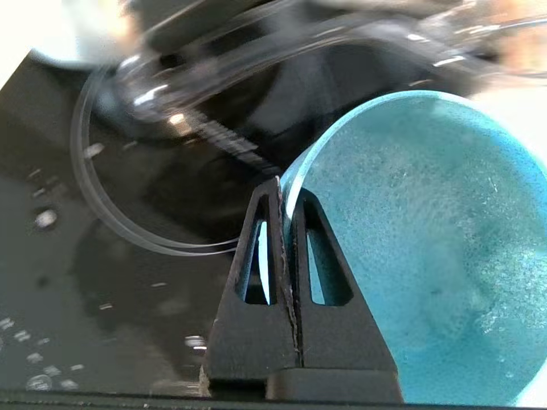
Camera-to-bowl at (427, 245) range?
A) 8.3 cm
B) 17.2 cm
B) 17.2 cm
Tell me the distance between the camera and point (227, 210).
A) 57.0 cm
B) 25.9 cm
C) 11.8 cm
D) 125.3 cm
B) 25.9 cm
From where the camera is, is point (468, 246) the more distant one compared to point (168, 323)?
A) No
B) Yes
A) No
